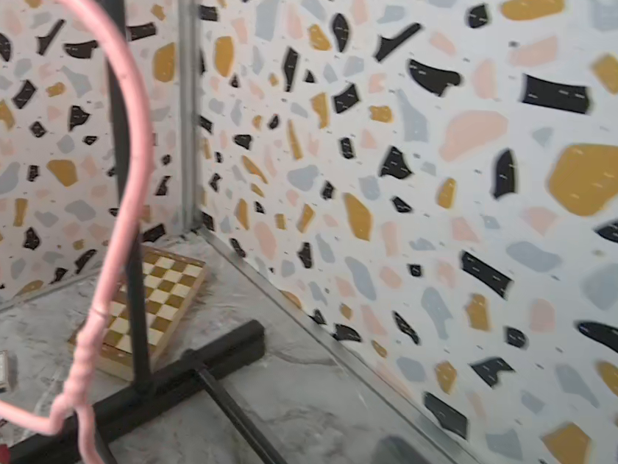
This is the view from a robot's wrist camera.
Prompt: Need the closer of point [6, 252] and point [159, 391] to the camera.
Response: Point [159, 391] is closer to the camera.

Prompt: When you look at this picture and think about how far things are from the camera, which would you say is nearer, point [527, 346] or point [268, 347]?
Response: Looks like point [527, 346].

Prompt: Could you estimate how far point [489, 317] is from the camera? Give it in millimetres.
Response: 625 millimeters from the camera.

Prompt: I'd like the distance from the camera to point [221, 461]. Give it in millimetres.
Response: Estimated at 590 millimeters.

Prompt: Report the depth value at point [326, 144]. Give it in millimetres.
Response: It's about 703 millimeters away.

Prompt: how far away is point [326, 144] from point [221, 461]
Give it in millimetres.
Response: ~392 millimeters

